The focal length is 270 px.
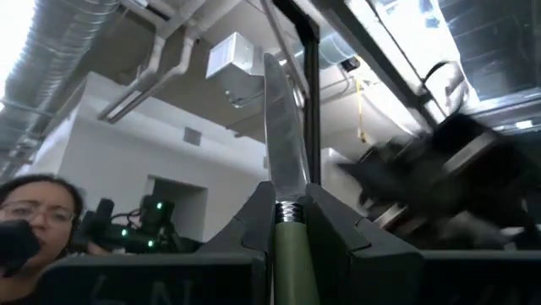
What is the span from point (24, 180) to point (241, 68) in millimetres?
1985

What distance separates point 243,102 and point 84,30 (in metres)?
1.466

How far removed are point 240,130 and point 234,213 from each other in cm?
132.6

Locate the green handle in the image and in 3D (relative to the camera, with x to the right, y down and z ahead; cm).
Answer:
(287, 241), at (0.6, 2.8, 8.4)

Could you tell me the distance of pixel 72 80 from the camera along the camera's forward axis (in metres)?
3.383

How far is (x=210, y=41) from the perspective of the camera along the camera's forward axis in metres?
2.733

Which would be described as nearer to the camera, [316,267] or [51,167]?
[316,267]

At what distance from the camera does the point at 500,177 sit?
167 millimetres

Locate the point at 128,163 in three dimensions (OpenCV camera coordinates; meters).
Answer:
(-1.740, 0.165, 3.386)

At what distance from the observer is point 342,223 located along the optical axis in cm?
7.2

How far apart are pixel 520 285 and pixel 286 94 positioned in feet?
0.378

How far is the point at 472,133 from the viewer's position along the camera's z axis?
18.8 cm

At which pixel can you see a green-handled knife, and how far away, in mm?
(283, 161), 114 mm

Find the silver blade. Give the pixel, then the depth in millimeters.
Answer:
(283, 136), 122 millimeters

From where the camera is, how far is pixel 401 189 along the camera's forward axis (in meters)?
0.177

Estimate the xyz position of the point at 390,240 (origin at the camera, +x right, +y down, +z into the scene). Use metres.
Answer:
(0.029, 0.021, 0.064)

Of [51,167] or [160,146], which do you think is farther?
[160,146]

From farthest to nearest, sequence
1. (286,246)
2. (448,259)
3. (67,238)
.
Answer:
(67,238)
(286,246)
(448,259)

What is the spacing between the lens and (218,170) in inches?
165.27

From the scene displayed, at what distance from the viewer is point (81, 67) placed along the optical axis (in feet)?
10.496
